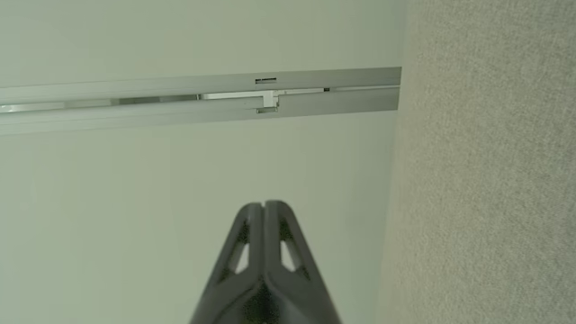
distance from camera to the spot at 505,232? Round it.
Depth: 22 cm.
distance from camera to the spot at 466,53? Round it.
Depth: 26 cm.
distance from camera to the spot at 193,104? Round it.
Depth: 68 cm.
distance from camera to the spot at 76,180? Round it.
Depth: 71 cm.
